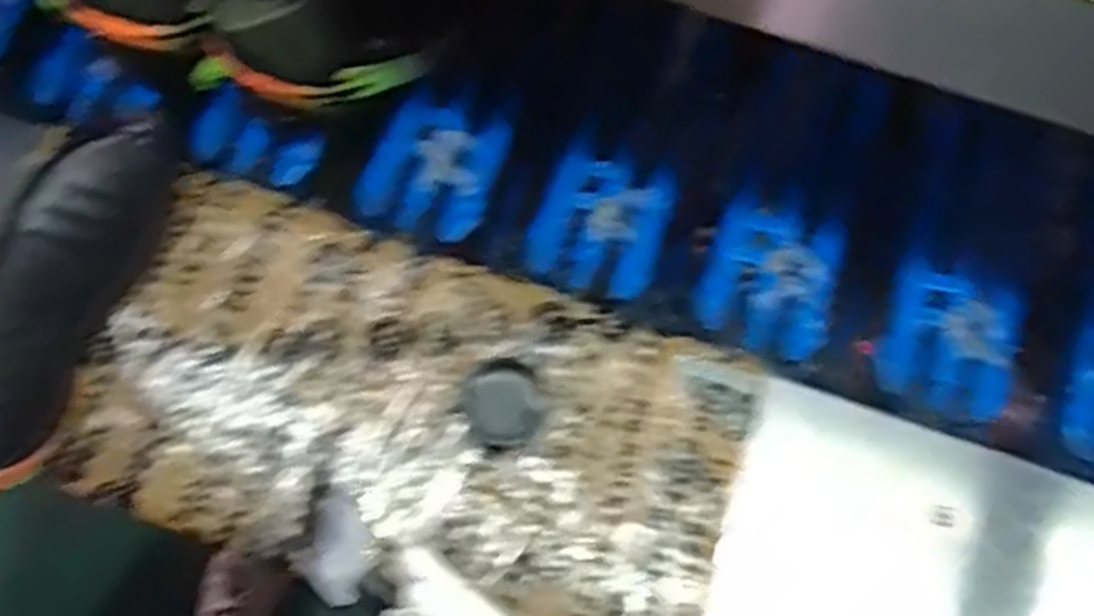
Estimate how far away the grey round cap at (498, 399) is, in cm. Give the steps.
Endpoints: (502, 359), (502, 450)
Real span: about 6.3 cm
Span in the image = 450 - 359 = 91 px
Focal length: about 990 px
Depth = focal length * real span / span in the image = 990 * 6.3 / 91 = 68.5 cm
